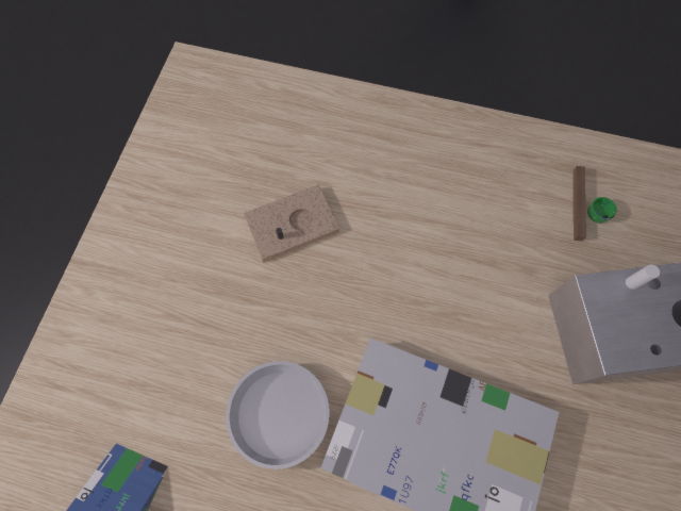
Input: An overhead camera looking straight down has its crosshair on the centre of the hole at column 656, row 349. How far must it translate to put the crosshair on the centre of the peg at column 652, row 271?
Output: approximately 7.2 centimetres
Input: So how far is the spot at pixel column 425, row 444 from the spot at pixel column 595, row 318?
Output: approximately 22.0 centimetres
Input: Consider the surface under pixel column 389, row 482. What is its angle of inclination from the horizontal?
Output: approximately 0 deg
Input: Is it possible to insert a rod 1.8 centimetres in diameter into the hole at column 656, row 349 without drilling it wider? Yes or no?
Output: no
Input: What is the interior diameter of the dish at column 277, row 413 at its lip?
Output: approximately 10.3 centimetres
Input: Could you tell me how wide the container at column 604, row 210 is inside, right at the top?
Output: approximately 2.8 centimetres
